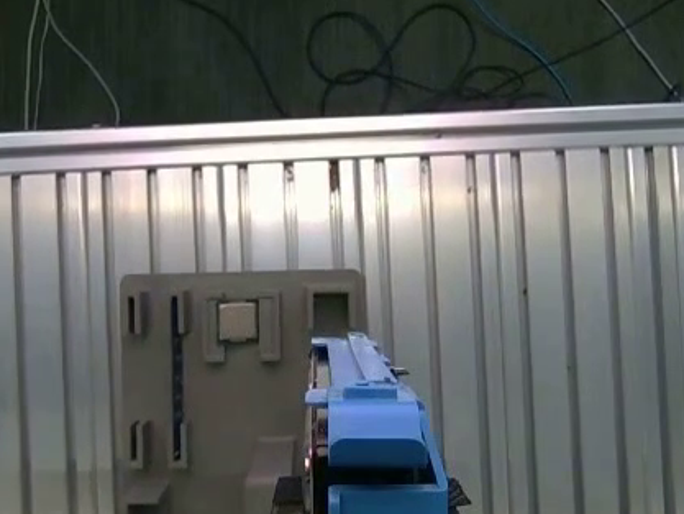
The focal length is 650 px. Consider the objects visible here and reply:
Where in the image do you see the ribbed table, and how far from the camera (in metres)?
[586, 348], 0.575 metres

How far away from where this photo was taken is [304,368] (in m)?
0.554

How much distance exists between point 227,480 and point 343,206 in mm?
255

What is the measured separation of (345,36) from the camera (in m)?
1.423

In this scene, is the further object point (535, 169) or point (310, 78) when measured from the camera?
point (310, 78)

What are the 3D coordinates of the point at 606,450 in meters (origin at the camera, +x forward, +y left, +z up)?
(0.573, -0.230, -0.169)

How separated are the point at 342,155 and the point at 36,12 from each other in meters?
1.161

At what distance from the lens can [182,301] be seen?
0.534 meters

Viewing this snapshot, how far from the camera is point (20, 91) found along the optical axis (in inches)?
55.05

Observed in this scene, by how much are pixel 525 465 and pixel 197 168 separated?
38.6cm

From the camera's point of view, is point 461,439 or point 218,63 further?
point 218,63

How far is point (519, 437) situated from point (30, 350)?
432mm

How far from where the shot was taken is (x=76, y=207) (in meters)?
0.561

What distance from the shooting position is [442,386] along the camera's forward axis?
0.569 meters

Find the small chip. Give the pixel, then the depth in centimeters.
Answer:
[237,321], 54.5 centimeters

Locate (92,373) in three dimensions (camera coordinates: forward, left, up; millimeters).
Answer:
(558, 217, -101)

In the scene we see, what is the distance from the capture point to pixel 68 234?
22.07 inches

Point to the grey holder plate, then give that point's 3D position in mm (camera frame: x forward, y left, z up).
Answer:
(168, 396), at (548, 148, -118)

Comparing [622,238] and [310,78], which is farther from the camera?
[310,78]

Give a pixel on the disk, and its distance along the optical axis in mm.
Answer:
(376,511), 115 mm

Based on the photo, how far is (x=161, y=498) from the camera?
0.526 metres
